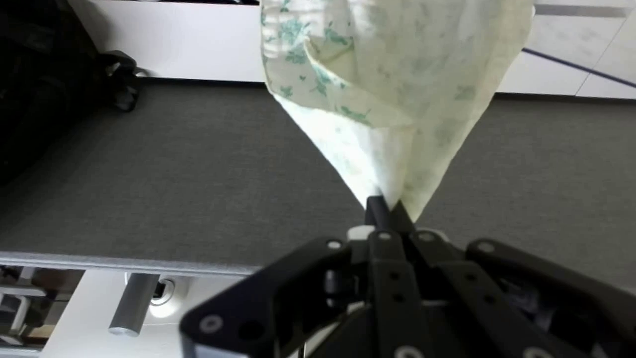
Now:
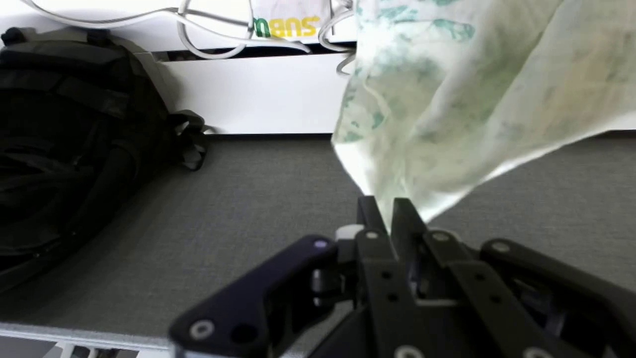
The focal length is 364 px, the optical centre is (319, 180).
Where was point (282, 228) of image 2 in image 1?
[212, 166]
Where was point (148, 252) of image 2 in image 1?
[82, 185]
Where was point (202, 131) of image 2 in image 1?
[135, 73]
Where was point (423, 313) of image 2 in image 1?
on the gripper
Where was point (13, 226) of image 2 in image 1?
out of view
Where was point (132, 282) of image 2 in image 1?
[67, 211]
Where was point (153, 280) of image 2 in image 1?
[88, 209]
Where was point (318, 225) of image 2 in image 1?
[245, 165]
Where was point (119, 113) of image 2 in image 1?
[45, 49]
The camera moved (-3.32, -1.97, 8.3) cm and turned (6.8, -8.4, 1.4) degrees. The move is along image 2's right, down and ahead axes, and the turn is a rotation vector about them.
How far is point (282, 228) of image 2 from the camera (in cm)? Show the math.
In image 1: (212, 166)
Lens distortion: small
With the camera's turn undone = (212, 166) rotated by (-6.8, 8.4, -1.4) degrees = (268, 211)
Parallax in y = 211 - 228 = -17 px
Pixels from centre = 211 - 180 = 31 px
Depth = (focal length * move down - pixels from centre * move ahead) / parallax = (364 * (-1.97) - 31 * 8.3) / (-17) = (-717.08 - 257.3) / (-17) = -974.38 / (-17) = 57.3 cm
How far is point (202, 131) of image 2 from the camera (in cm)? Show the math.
In image 1: (135, 73)
Lens distortion: small
With the camera's turn undone = (135, 73) rotated by (-6.8, 8.4, -1.4) degrees = (200, 127)
Parallax in y = 127 - 131 = -4 px, too small to triangulate
Estimated depth: about 73.9 cm
